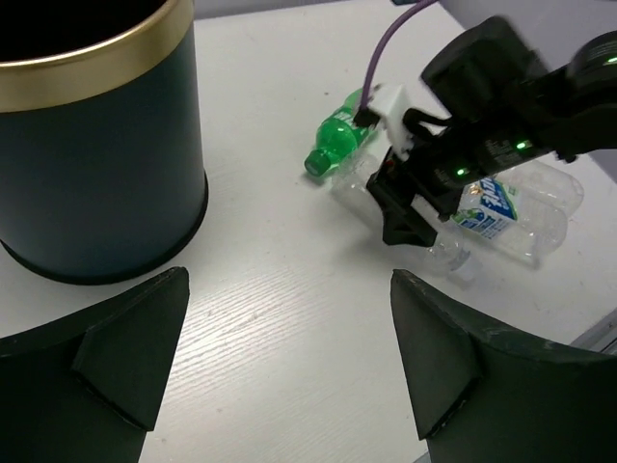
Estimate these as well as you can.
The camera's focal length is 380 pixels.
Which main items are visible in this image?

Plastic bottles, a dark round container and a robotic arm.

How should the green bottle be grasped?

Gently across its body, without crushing it.

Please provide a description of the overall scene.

Several plastic bottles lie on a pale surface, with a black robotic arm reaching over them from the right. A large, dark cylindrical container with a gold-coloured rim stands on the left. Two dark gripper fingers extend into the view from the bottom.

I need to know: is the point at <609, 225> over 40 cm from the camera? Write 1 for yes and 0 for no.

1

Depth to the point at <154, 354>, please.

11.7 cm

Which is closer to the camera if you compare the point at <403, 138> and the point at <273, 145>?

The point at <403, 138>

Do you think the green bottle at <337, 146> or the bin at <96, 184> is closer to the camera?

The bin

